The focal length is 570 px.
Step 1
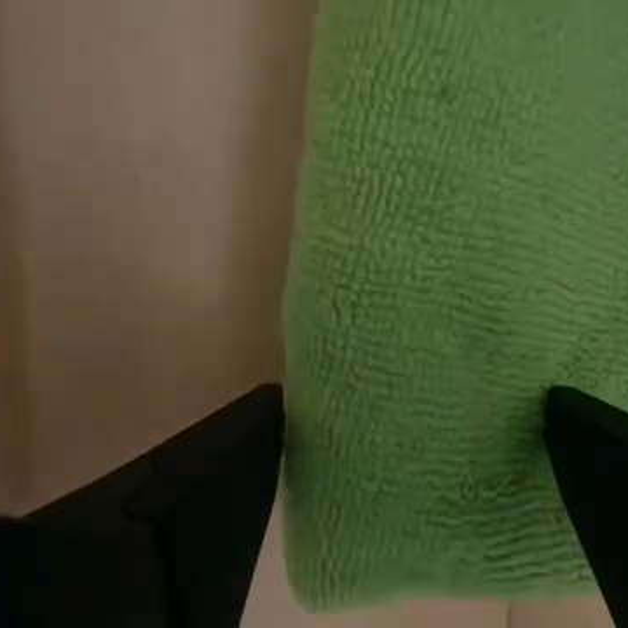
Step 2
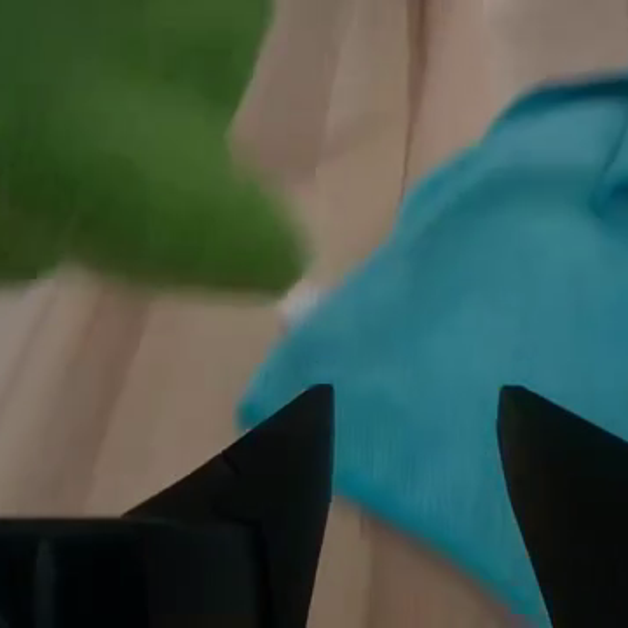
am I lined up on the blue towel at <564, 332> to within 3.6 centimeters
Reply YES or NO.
NO
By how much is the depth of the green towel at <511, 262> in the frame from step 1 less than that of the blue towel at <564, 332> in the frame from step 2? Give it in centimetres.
13.1 centimeters
